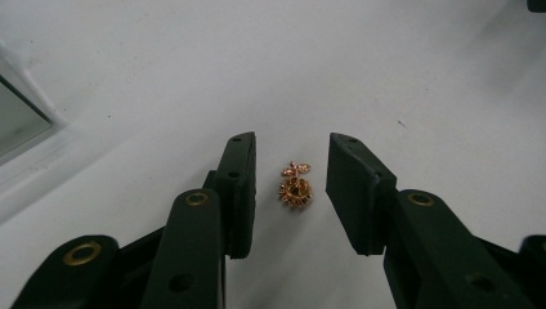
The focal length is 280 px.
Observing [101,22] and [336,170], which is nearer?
[336,170]

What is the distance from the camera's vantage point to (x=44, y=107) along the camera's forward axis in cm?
13.2

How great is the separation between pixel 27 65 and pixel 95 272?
0.146 metres

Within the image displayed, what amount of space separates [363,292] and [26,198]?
14.2 centimetres

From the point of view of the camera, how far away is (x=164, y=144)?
12.9 centimetres

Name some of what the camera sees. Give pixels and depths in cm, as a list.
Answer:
- small gold ornament [294, 187]: 12.4 cm

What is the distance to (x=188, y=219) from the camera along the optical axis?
63 millimetres

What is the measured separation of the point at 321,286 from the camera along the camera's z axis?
4.32 inches

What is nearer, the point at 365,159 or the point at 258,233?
the point at 365,159

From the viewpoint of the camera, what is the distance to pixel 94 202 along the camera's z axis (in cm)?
11.6

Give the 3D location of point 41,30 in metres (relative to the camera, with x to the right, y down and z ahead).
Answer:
(-0.127, -0.068, 0.152)

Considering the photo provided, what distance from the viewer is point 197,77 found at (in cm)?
14.7

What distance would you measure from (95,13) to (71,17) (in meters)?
0.013

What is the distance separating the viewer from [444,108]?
15.4 centimetres

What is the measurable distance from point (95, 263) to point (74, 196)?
79 millimetres

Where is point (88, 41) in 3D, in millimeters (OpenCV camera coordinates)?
(-101, -62, 151)

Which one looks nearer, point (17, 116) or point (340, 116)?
point (17, 116)

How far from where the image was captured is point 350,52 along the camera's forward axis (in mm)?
166
